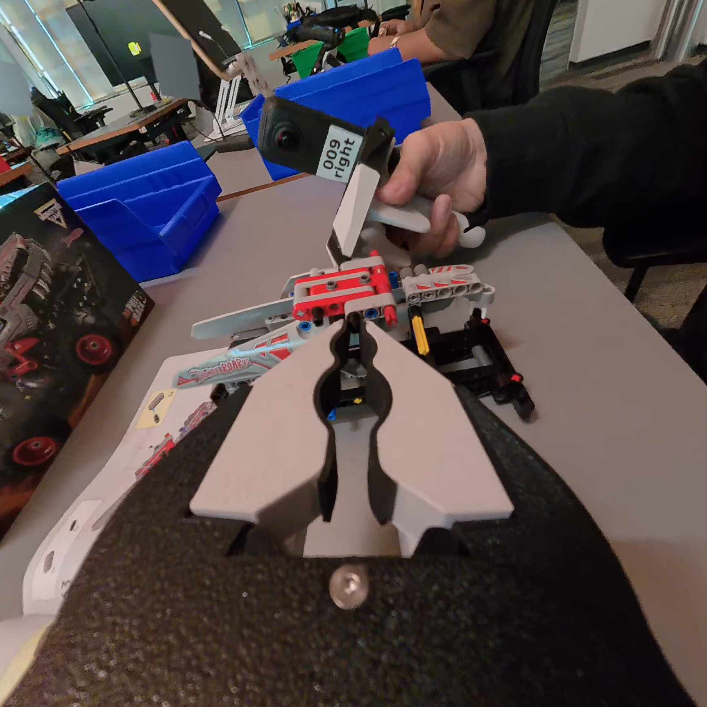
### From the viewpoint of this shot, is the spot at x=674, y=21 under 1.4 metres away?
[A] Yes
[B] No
[B]

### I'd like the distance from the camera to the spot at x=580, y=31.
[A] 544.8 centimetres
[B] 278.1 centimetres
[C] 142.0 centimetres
[B]

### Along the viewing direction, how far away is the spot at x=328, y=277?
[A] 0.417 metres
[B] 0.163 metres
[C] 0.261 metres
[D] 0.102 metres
[B]

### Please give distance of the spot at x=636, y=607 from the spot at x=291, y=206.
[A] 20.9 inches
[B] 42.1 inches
[A]

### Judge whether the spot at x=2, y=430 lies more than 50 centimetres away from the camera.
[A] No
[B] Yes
[A]

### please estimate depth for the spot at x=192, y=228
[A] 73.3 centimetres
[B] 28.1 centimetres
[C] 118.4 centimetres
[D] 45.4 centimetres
[D]

